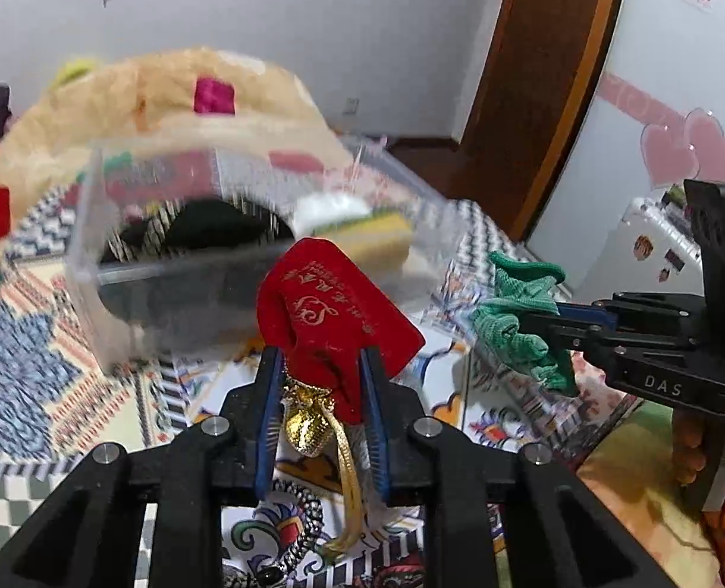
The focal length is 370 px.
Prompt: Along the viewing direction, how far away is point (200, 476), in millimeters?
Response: 62 mm.

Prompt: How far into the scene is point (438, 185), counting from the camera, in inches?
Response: 72.6 in.

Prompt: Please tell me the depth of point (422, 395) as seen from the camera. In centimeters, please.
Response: 22.6 cm.

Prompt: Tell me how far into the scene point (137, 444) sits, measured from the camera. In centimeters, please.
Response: 15.0 cm.

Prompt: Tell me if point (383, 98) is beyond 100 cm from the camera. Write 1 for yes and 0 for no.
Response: 1

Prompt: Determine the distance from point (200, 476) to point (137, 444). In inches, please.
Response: 5.0 in.

